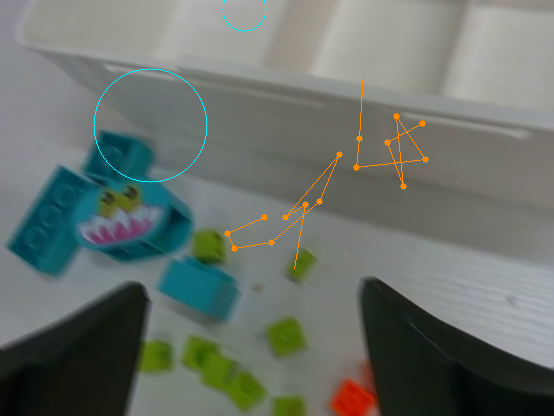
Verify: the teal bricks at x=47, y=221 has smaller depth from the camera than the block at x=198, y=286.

no

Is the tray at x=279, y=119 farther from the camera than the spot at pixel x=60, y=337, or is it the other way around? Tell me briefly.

Farther: the tray at x=279, y=119

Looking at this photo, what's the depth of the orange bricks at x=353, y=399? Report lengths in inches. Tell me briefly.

Estimated at 8.5 in.

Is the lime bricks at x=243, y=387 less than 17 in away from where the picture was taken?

yes

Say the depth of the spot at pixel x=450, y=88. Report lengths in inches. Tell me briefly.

Looks like 9.4 in.

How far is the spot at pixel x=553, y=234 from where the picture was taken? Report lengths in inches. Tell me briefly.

9.0 in from the camera.

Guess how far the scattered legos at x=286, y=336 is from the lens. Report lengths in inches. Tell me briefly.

Looks like 9.3 in.

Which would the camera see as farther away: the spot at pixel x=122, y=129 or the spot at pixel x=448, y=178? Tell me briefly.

I think the spot at pixel x=122, y=129.

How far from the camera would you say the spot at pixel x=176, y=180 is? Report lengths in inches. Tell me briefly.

The depth is 11.8 in.

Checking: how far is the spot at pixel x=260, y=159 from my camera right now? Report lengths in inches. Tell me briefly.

11.3 in from the camera.

